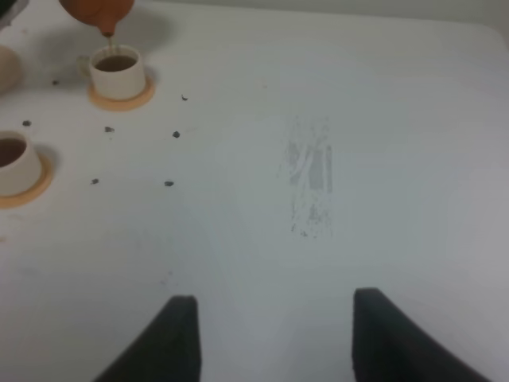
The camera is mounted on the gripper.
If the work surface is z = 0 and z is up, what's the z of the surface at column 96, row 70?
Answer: 4.2 centimeters
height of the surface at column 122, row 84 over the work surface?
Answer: 2.7 centimeters
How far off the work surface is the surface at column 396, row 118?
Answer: 0.0 centimeters
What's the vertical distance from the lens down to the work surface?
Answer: 33.6 centimeters
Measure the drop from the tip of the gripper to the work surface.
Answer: 22.6 centimeters
